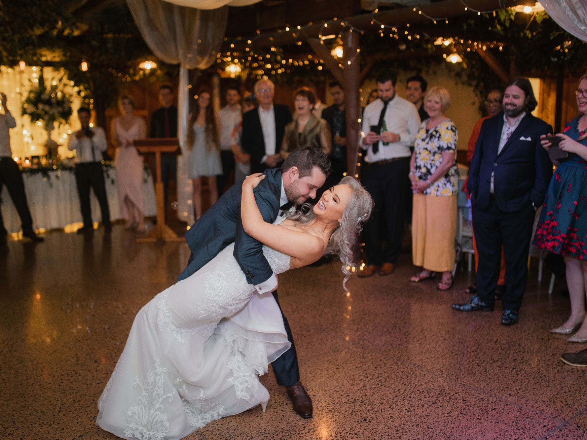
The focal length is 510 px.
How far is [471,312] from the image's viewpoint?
3716mm

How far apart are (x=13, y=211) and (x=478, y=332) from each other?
556cm

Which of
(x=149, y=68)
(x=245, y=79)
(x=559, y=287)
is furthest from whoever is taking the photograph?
(x=245, y=79)

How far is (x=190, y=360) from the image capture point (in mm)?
2125

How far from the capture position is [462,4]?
4.29 m

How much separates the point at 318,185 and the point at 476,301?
2180 mm

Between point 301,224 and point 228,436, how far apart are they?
0.97 m

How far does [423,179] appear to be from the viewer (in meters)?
4.15

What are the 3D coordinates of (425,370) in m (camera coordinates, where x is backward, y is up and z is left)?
(-2.82, -0.82, -0.72)

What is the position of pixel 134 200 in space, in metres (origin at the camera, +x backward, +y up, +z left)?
(-6.69, 0.26, 2.08)

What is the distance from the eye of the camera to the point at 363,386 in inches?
104

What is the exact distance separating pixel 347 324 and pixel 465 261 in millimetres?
2178

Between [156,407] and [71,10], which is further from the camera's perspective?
[71,10]

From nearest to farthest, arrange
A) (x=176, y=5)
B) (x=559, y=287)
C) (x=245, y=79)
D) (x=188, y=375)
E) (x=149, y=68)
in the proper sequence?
(x=188, y=375) → (x=559, y=287) → (x=176, y=5) → (x=149, y=68) → (x=245, y=79)

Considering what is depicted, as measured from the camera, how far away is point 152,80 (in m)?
8.13

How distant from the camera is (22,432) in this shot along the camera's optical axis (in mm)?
2220

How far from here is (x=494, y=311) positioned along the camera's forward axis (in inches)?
148

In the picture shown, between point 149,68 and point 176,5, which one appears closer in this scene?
point 176,5

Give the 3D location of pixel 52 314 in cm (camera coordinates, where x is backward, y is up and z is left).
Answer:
(-368, -68, 174)

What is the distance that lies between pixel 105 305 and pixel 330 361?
188 cm

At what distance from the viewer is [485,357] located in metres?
2.96

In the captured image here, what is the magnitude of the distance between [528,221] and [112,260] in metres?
3.86

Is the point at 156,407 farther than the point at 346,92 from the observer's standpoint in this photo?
No
